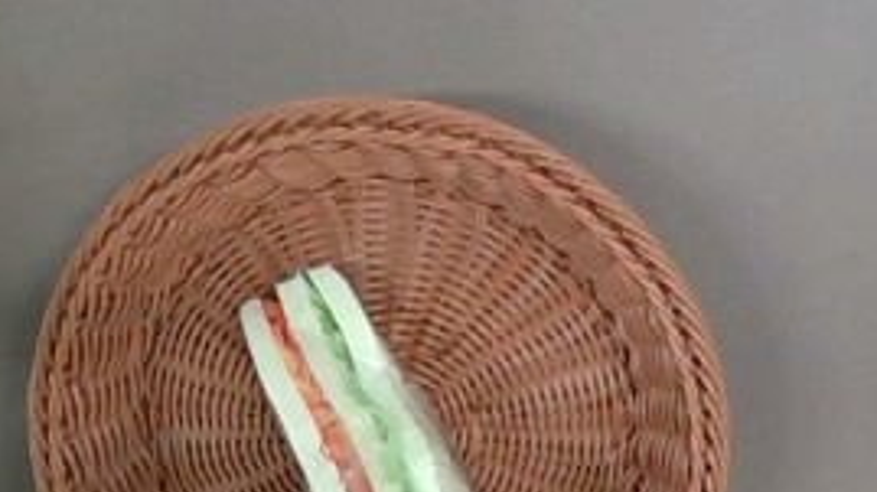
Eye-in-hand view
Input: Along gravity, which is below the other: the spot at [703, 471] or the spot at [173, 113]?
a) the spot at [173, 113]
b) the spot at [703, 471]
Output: a) the spot at [173, 113]
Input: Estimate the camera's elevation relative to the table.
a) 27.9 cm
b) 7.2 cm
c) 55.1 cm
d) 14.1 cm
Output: c) 55.1 cm
